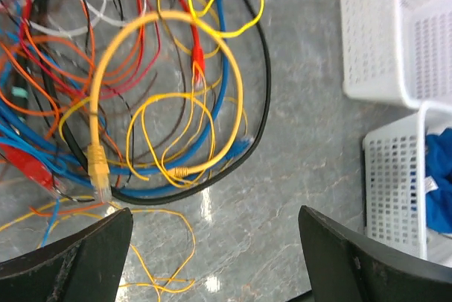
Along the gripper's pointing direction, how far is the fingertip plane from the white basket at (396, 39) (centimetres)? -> 29.2 centimetres
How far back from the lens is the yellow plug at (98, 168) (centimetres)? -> 21.8 centimetres
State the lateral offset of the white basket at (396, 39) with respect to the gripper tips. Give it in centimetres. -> right 23.1 centimetres
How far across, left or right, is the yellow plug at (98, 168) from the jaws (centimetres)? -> left 8.8 centimetres
